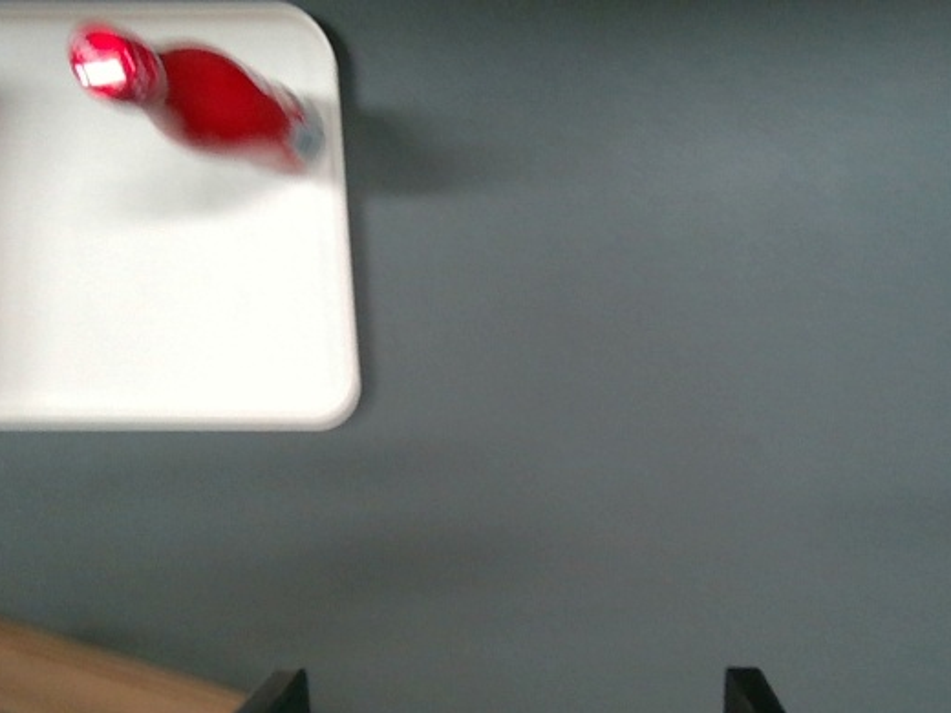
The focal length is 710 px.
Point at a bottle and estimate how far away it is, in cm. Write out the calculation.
Pixel: (205, 99)
Edges: (174, 137), (216, 52)
Apparent span = √((216 − 174)² + (137 − 52)²) = 95 px
Real span ≈ 4.5 cm
Depth = focal length × real span ÷ apparent span = 710 × 4.5 ÷ 95 = 33.6 cm
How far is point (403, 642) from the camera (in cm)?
54.3
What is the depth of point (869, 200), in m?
0.464
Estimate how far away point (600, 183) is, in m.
0.461
